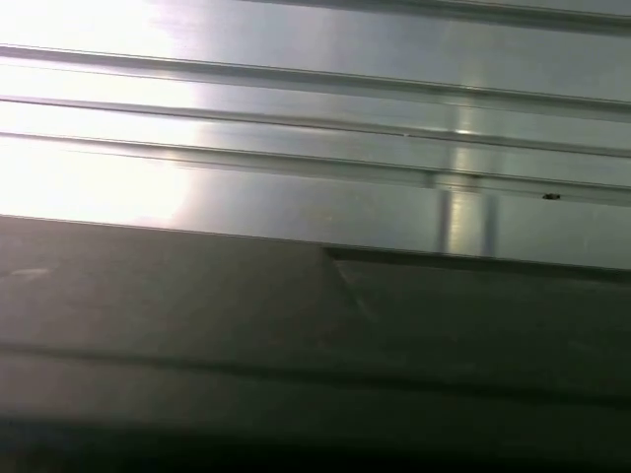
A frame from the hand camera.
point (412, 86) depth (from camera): 19 centimetres
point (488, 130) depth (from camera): 19 centimetres
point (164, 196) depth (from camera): 20 centimetres
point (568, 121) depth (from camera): 19 centimetres
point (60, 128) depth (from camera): 19 centimetres
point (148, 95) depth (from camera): 19 centimetres
